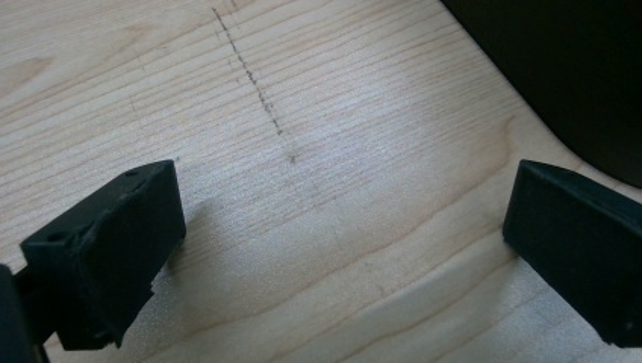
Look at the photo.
> In this image, which is closer: the point at (535, 312) or the point at (556, 127)?
The point at (535, 312)
> what's the real distance the point at (368, 71) to the point at (535, 312)
Report lengths in cm.
9.4 centimeters
> How far off is the point at (553, 271) from whoever took this picture, in cm?
7.4 centimeters
> what is distance of the point at (279, 327) to the camera
Report lengths in cm.
9.0 centimeters
